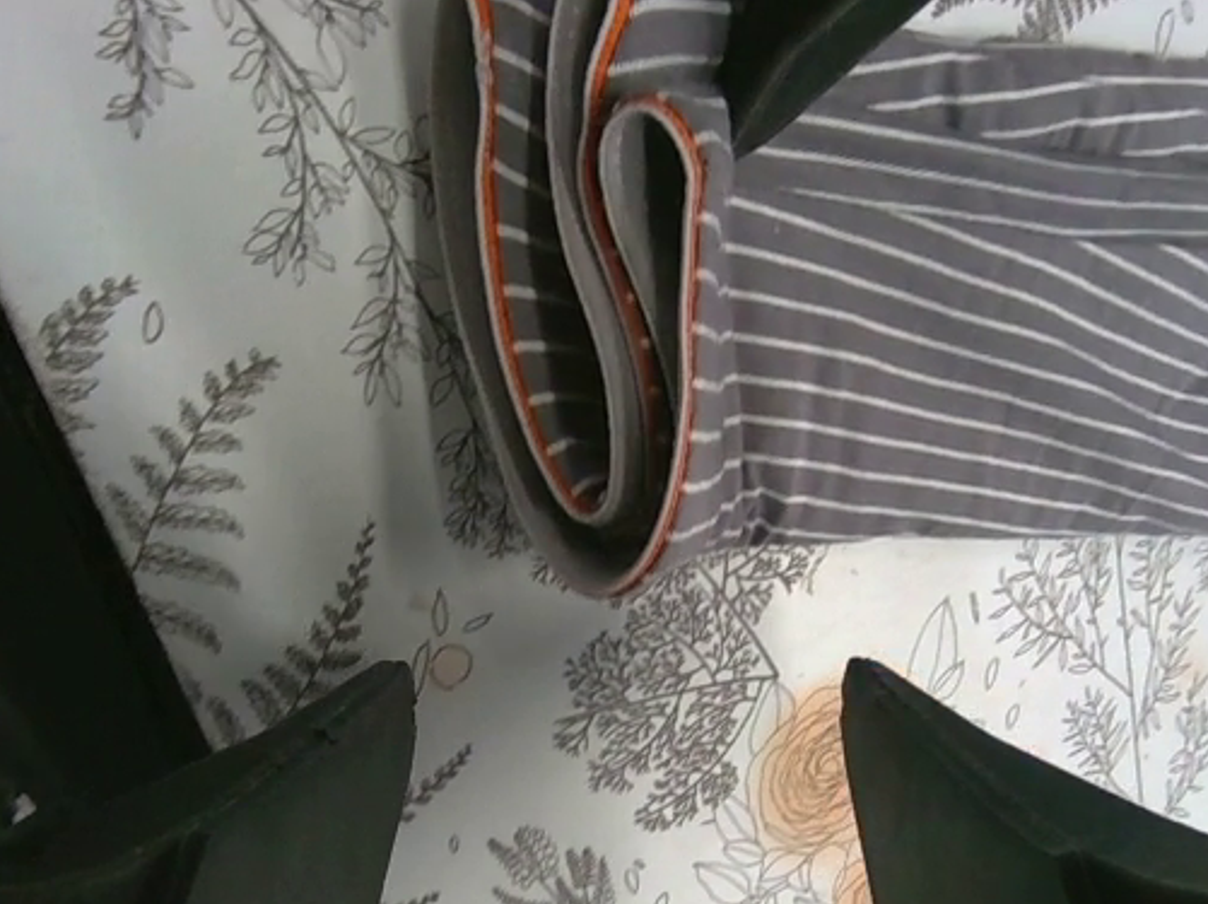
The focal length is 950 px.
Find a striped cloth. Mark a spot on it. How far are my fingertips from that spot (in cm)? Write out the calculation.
Where the fingertips would meet: at (626, 684), depth ≈ 14.9 cm
Striped cloth: at (1028, 288), depth ≈ 17.7 cm
Forward = object depth − fingertip depth = 17.7 − 14.9 = 2.8 cm
Right of the fingertips ≈ 7.5 cm
Down from the fingertips ≈ -7.1 cm
Distance = √(forward² + right² + down²) = √(2.8² + 7.5² + (-7.1)²) = 10.7 cm
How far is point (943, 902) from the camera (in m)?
0.10
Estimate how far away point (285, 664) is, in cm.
14.6
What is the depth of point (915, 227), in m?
0.17
